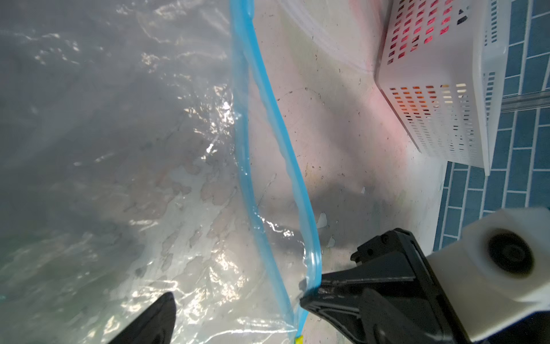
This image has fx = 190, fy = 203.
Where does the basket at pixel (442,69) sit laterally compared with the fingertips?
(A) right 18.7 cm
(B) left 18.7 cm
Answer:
A
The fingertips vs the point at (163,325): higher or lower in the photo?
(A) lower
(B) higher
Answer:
B
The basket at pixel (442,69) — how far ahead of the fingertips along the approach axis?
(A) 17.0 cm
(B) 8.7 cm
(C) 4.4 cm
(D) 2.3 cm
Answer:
A
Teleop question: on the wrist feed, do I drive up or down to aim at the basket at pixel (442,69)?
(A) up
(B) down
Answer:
A
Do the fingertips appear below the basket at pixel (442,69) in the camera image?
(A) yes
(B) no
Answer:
A
